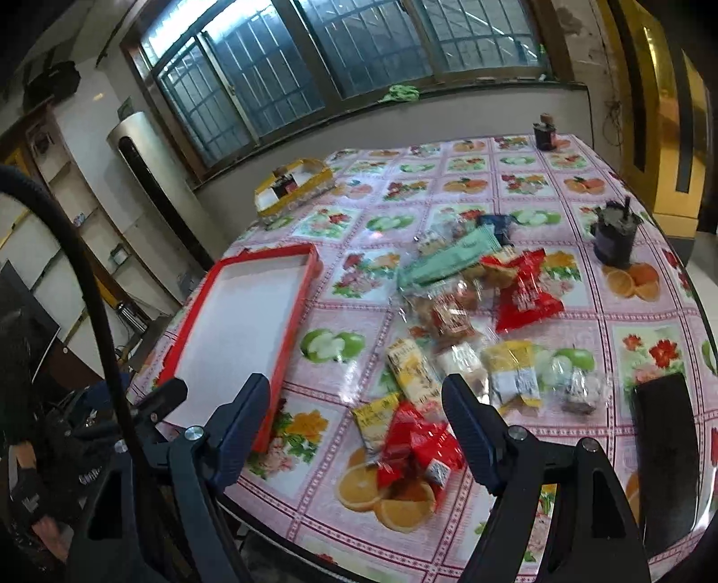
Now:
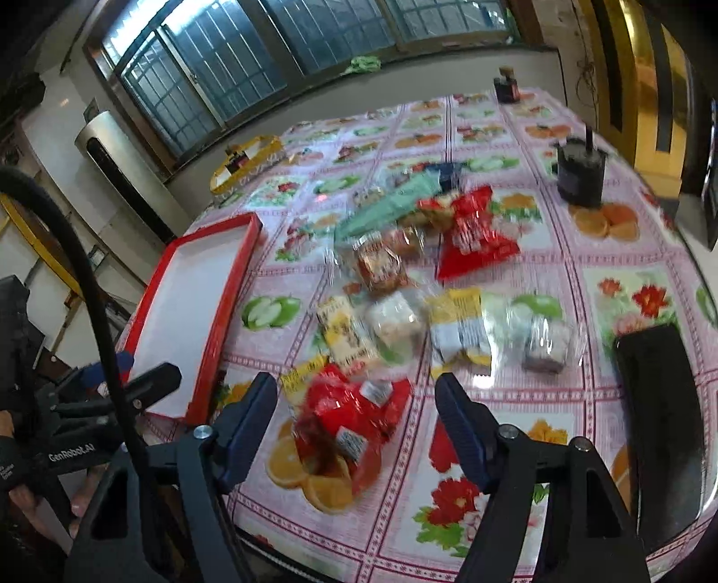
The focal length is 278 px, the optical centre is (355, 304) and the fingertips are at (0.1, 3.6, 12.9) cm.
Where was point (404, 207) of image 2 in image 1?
[466, 260]
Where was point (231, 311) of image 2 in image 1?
[292, 342]
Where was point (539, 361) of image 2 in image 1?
[576, 404]
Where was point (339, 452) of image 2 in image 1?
[425, 479]
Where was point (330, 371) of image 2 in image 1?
[409, 409]
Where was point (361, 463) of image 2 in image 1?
[444, 488]
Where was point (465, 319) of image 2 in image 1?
[520, 369]
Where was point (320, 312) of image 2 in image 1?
[391, 354]
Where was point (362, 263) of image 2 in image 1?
[436, 313]
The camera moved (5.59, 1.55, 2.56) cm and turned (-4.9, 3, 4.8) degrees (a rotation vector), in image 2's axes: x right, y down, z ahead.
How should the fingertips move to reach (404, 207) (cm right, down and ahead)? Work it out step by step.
Same point in image 1: (466, 260)
Lens distortion: too large to triangulate
Depth ≈ 28.2 cm
Right of the camera ≈ 5.2 cm
Down from the camera ≈ -10.4 cm
Offset = (right, down, depth) − fingertips = (5.2, -10.4, 28.2) − (0.1, 3.6, 12.9) = (5.1, -14.0, 15.3) cm
Between the fingers? no
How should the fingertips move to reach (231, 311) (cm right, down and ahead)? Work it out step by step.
Same point in image 1: (292, 342)
Lens distortion: too large to triangulate
Depth ≈ 31.9 cm
Right of the camera ≈ -15.4 cm
Down from the camera ≈ 0.9 cm
Offset = (right, down, depth) − fingertips = (-15.4, 0.9, 31.9) − (0.1, 3.6, 12.9) = (-15.5, -2.7, 19.0) cm
Between the fingers? no
